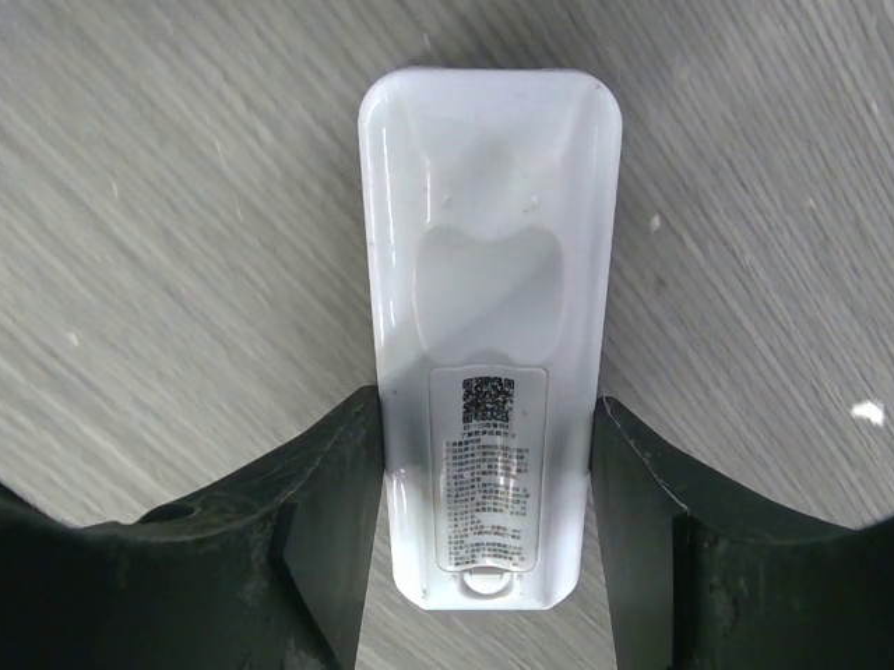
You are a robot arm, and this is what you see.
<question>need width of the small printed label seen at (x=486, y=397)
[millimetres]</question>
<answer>23 millimetres</answer>
